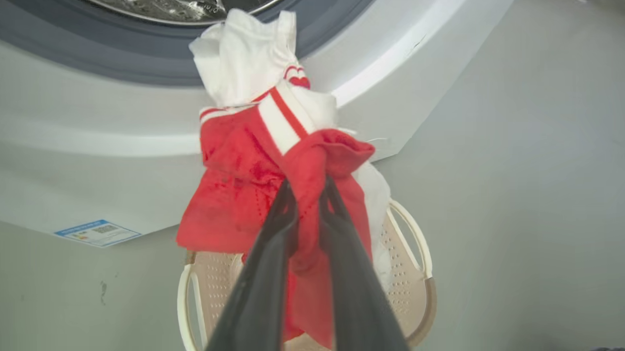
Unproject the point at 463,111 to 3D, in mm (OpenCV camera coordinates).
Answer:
(423, -181, 682)

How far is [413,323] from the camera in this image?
324 millimetres

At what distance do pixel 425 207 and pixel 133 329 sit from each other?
0.593m

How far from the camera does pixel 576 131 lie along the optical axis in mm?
673

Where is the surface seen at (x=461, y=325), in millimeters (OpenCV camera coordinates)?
(269, 272, 444)

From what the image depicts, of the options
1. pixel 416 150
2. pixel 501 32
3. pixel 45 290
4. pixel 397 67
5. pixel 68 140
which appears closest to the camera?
pixel 68 140

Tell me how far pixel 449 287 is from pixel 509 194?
28.0cm

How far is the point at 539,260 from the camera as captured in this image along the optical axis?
1.653 feet

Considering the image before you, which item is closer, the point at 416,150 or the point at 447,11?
the point at 447,11

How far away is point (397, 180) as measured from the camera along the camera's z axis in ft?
1.868

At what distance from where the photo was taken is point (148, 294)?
0.430 m

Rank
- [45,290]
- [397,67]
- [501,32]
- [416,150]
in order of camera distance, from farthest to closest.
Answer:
[501,32], [416,150], [45,290], [397,67]

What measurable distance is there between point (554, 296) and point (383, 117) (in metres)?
0.513

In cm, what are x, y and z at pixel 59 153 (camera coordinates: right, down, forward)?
(-23.1, -2.0, 21.7)

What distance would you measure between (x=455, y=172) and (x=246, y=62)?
558 millimetres

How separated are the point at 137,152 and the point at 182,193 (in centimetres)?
11.1

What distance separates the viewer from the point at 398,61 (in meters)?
0.273

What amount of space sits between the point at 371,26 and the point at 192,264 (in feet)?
1.127

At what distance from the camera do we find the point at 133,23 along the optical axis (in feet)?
0.743

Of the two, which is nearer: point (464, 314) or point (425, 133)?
point (464, 314)

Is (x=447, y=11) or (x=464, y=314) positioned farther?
(x=464, y=314)

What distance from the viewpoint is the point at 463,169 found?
59.5 cm

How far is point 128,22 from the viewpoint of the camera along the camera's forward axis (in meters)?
0.224
